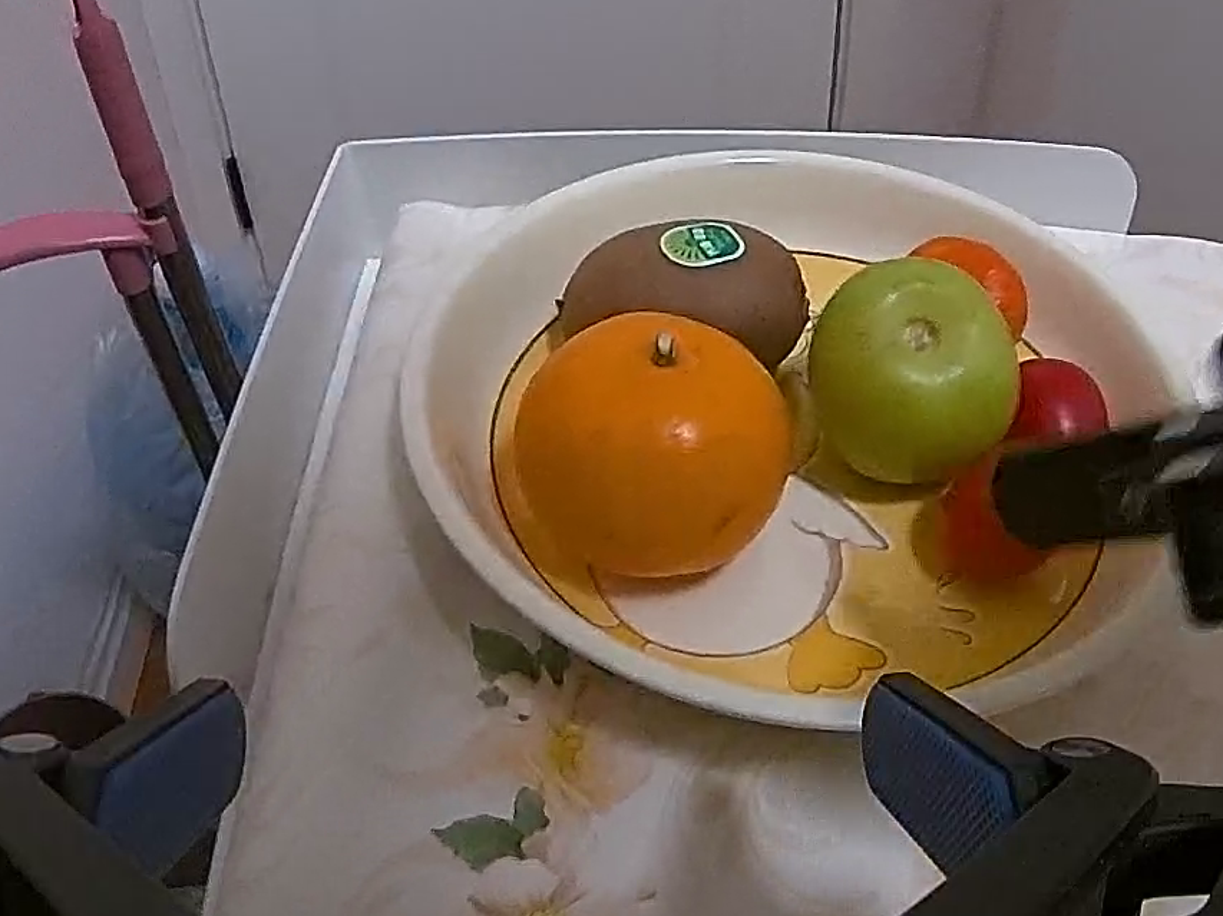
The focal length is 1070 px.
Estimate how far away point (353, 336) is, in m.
0.299
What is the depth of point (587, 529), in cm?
21.7
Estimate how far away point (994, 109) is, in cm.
115.2
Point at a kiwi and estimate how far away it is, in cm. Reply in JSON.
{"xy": [723, 275], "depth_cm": 26.1}
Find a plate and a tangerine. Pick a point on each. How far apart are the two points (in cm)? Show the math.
Plate: at (842, 592), depth ≈ 23.5 cm
Tangerine: at (651, 430), depth ≈ 21.1 cm
Difference across the image ≈ 5.8 cm
Depth difference = 23.5 − 21.1 = 2.4 cm
Total distance = √(difference across the image² + depth difference²) = √(5.8² + 2.4²) = 6.3 cm
